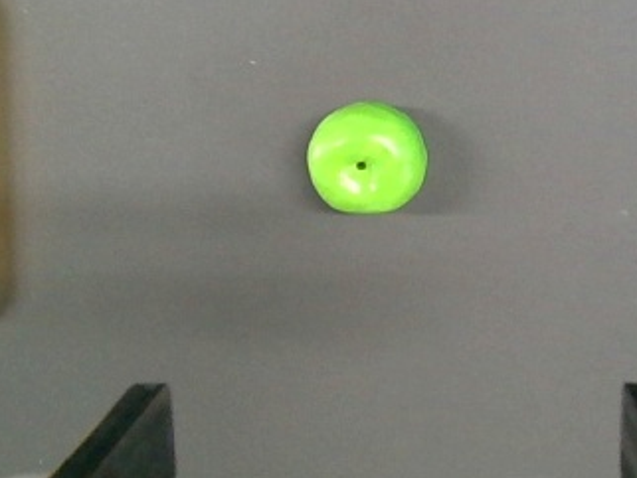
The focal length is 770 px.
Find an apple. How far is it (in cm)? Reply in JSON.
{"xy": [368, 153], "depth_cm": 49.1}
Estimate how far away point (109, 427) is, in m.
0.132
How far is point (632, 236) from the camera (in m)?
0.569
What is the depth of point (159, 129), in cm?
55.8
